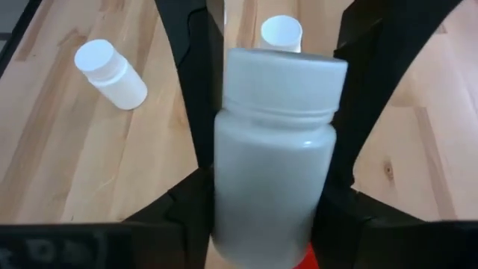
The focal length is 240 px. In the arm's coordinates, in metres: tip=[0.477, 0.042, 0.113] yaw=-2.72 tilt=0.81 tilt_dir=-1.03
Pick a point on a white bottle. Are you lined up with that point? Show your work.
White bottle: at (274, 134)
Going straight down, the gripper lands at: (261, 173)
Error right in the picture ≈ 0.005 m
Error up in the picture ≈ -0.003 m
Picture right, in the arm's axes = (cos(yaw), sin(yaw)) = (cos(-2.72), sin(-2.72)) = (-0.912, -0.409)
Picture up, in the arm's axes = (-sin(yaw), cos(yaw)) = (0.409, -0.912)
Move = error right × picture right + error up × picture up = 0.005 × (-0.912, -0.409) + (-0.003) × (0.409, -0.912) = (-0.006, 0.001) m
Target = tip + move = (0.477, 0.042) + (-0.006, 0.001) = (0.471, 0.043) m
Length of the move = √((-0.006)² + 0.001²) = 0.006 m
Lined up (within 0.02 m)? 0.006 < 0.02, so yes
